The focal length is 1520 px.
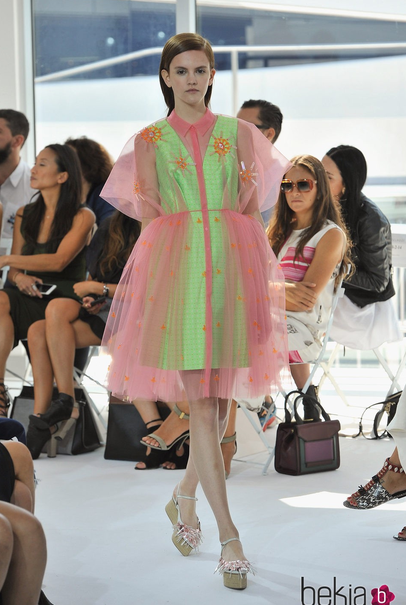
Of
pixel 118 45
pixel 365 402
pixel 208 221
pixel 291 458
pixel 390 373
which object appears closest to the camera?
pixel 208 221

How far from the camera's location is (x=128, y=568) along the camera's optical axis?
4657 millimetres

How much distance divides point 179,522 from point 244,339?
70cm

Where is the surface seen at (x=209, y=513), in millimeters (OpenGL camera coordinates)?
(24, -782, -5656)

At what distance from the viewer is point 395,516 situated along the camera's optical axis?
5520mm

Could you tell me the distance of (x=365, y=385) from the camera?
10578mm

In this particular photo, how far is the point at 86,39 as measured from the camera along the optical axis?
11.6 metres

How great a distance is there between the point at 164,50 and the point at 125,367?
1.03 m

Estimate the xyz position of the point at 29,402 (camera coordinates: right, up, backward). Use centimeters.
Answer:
(-88, -51, -770)

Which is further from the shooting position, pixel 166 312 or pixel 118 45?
pixel 118 45

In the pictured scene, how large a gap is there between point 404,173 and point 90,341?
3482 millimetres

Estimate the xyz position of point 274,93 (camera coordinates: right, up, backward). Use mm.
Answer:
(513, 1503, -10953)

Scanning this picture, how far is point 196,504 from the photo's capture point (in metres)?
5.70

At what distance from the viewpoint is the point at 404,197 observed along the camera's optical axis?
34.7 ft

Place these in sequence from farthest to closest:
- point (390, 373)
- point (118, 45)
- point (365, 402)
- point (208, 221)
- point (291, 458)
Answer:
point (118, 45)
point (365, 402)
point (390, 373)
point (291, 458)
point (208, 221)

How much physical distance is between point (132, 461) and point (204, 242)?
2801 mm

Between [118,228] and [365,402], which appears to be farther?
[365,402]

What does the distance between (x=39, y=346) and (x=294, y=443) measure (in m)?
1.65

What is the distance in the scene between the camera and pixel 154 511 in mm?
5762

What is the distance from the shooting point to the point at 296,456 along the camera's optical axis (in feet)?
21.6

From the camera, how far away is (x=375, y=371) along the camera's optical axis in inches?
440

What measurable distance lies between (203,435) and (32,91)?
7.59 meters
